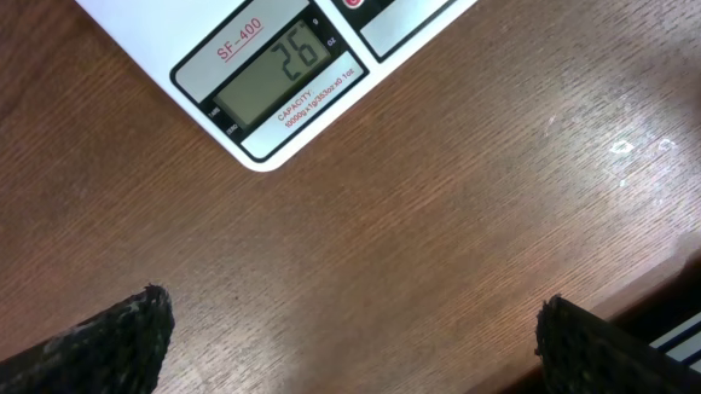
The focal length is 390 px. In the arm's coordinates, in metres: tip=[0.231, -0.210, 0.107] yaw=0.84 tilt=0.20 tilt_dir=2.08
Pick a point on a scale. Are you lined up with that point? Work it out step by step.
Scale: pixel (266, 38)
Spot straight below the gripper: (346, 181)
Gap right in the picture: about -0.034 m
Gap up in the picture: about 0.070 m
Picture right, in the arm's axes = (cos(yaw), sin(yaw)) = (cos(0.84), sin(0.84)) = (0.667, 0.745)
Picture up, in the arm's axes = (-sin(yaw), cos(yaw)) = (-0.745, 0.667)
Move = gap right * picture right + gap up * picture up = -0.034 * (0.667, 0.745) + 0.070 * (-0.745, 0.667) = (-0.075, 0.021) m
Target = tip + move = (0.231, -0.210) + (-0.075, 0.021) = (0.156, -0.189) m
Length of the move = sqrt((-0.075)^2 + 0.021^2) = 0.078 m
Lined up (within 0.02 m)? 0.078 >= 0.02, so no
